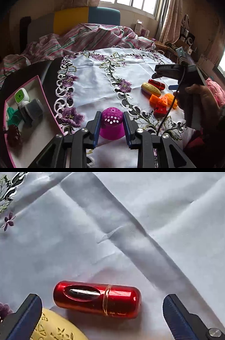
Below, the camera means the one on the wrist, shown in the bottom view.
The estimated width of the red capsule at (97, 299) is 2.4 centimetres.
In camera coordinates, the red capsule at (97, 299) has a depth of 13.1 centimetres.
